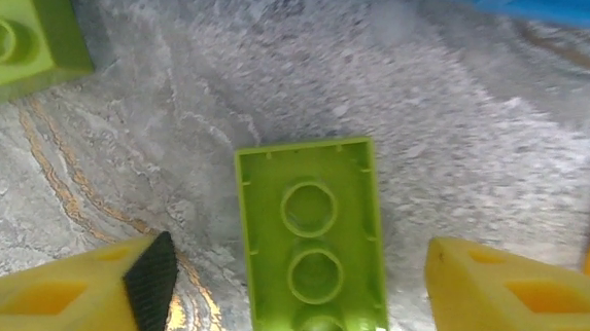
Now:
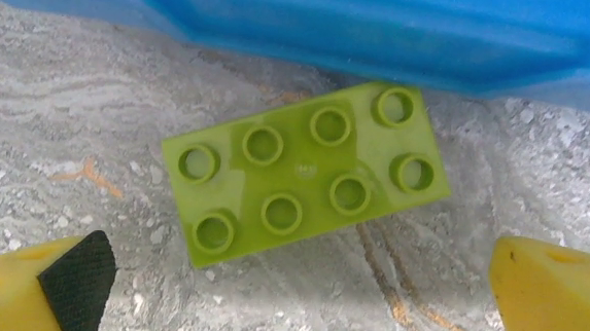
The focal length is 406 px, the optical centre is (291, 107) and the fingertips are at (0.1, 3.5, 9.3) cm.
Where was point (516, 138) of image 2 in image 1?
[198, 13]
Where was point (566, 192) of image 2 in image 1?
[256, 71]
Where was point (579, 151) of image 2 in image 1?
[270, 25]
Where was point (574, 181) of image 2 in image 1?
[264, 59]
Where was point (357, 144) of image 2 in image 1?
out of view
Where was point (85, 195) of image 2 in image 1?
out of view
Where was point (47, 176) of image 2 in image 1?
out of view
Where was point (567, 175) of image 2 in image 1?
[257, 52]
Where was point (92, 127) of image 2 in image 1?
out of view
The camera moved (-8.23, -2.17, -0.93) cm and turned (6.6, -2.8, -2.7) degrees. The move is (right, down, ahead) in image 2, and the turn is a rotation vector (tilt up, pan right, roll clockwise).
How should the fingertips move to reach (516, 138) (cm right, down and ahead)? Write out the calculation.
In image 1: (198, 13)
Lens distortion: small
Corrected for the turn = (198, 13) rotated by (-6.6, 2.8, 2.7) degrees = (224, 58)
Disparity in x = 224 - 516 = -292 px
Pixels from centre = 224 - 291 = -67 px
Depth = (focal length * move right - pixels from centre * move ahead) / disparity = (406 * (-8.23) - (-67) * (-0.93)) / (-292) = (-3341.38 - 62.31) / (-292) = -3403.69 / (-292) = 11.7 cm
Right of the camera = (x - centre x) * depth / focal length = (516 - 291) * 11.7 / 406 = 6.5 cm
Down from the camera = (y - centre y) * depth / focal length = (138 - 107) * 11.7 / 406 = 0.9 cm
From the fingertips = (right, down, depth) - fingertips = (6.5, 0.9, 11.7) - (0.1, 3.5, 9.3) = (6.4, -2.6, 2.4) cm
Would the fingertips close on that exact spot? no
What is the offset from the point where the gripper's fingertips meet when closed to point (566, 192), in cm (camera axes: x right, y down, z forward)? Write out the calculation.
In image 1: (256, 71)
Lens distortion: small
Corrected for the turn = (256, 71) rotated by (-6.6, 2.8, 2.7) degrees = (277, 117)
Disparity in x = 277 - 566 = -289 px
Pixels from centre = 277 - 291 = -14 px
Depth = (focal length * move right - pixels from centre * move ahead) / disparity = (406 * (-8.23) - (-14) * (-0.93)) / (-289) = (-3341.38 - 13.02) / (-289) = -3354.4 / (-289) = 11.6 cm
Right of the camera ≈ 8.0 cm
Down from the camera ≈ 2.5 cm
From the fingertips = (right, down, depth) - fingertips = (8.0, 2.5, 11.6) - (0.1, 3.5, 9.3) = (7.9, -1.0, 2.3) cm
Would the fingertips close on that exact spot? no
